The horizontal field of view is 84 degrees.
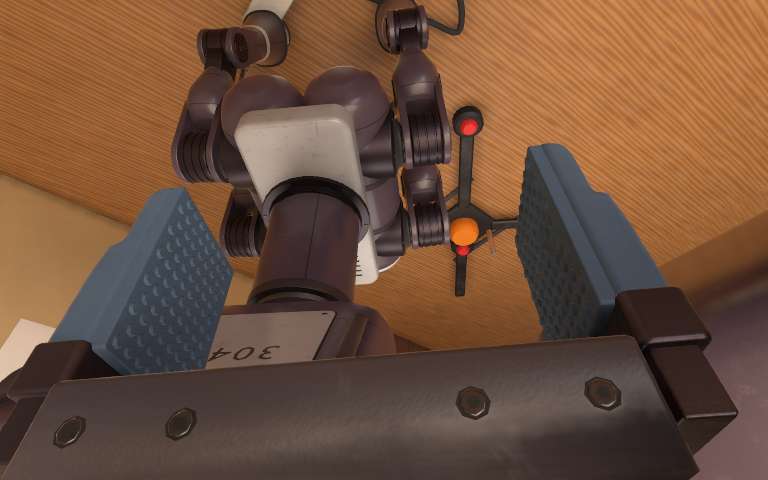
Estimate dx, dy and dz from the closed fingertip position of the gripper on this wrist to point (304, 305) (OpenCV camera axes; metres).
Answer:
(-0.079, 0.078, 0.331)

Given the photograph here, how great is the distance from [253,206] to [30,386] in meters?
0.94

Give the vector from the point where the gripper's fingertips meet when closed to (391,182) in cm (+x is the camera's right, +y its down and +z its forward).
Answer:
(2.1, -10.4, 69.3)

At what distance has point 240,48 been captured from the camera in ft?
2.83

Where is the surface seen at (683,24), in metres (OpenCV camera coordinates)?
(0.772, -0.555, 1.102)

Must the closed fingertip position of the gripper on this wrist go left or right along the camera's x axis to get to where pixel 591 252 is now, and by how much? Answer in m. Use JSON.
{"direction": "right", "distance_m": 0.048}

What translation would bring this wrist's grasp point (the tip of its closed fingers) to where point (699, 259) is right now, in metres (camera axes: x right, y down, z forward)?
(0.177, 0.018, 0.100)

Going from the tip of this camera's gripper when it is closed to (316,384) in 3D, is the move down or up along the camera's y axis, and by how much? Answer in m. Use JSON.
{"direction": "down", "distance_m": 0.029}

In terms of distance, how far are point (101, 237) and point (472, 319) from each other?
1665 millimetres

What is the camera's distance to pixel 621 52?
1.16 metres

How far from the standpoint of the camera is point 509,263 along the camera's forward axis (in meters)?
1.84

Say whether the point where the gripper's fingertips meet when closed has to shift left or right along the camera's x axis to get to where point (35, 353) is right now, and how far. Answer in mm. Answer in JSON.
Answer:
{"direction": "left", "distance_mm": 61}

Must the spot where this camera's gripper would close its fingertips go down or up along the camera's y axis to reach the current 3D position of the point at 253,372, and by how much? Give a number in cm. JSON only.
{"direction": "down", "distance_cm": 2.8}

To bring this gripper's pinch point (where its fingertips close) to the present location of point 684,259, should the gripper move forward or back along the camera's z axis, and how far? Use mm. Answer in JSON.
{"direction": "forward", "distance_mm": 123}

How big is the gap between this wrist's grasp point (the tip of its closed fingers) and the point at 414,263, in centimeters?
172.1

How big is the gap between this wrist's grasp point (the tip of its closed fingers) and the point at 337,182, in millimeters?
605

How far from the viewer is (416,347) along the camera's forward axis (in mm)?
2347

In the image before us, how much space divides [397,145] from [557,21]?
0.69 meters

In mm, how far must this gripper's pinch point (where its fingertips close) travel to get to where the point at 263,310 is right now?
354

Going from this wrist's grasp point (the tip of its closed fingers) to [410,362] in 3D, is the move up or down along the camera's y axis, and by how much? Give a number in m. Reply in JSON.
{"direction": "down", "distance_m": 0.026}
